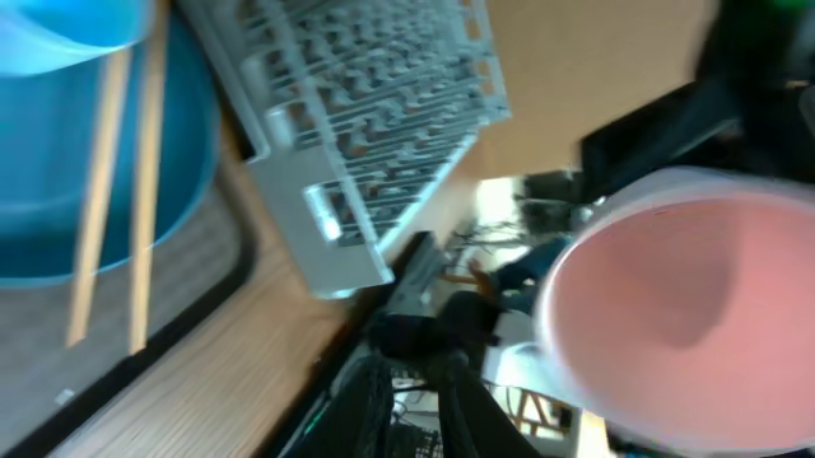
Query: Looking at this frame, how far are the fingertips from the large blue plate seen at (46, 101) in cm? Leave out the unit.
Result: 28.9
